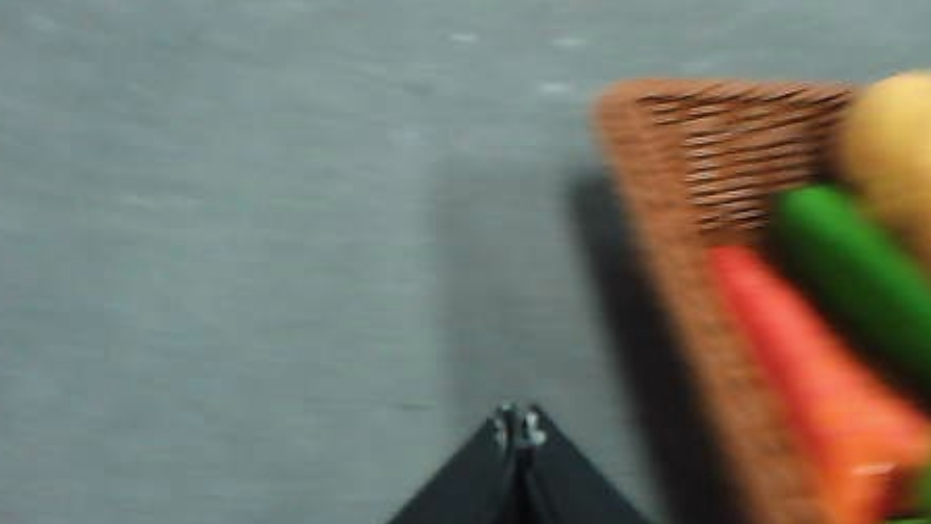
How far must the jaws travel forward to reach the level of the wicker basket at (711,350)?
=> 102 mm
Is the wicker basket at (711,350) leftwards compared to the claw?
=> no
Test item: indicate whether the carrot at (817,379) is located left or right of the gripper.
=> right
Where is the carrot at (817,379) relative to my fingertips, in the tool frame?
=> 83 mm right, 55 mm down, 118 mm forward
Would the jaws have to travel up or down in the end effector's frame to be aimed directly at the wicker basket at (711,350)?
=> down
